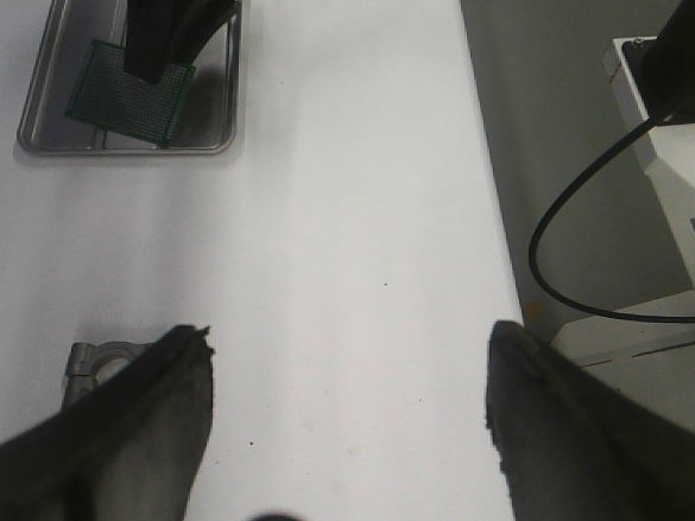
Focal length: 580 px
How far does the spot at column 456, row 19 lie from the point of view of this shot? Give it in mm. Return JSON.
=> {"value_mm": 457}
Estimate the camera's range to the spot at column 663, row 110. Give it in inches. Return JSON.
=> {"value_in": 15.2}
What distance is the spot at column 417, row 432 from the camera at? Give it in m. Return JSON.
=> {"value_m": 0.331}
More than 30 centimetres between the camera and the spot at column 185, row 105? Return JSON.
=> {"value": true}
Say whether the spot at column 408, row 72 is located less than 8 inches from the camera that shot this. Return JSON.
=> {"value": false}
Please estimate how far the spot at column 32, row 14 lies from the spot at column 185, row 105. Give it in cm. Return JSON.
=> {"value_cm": 15.1}
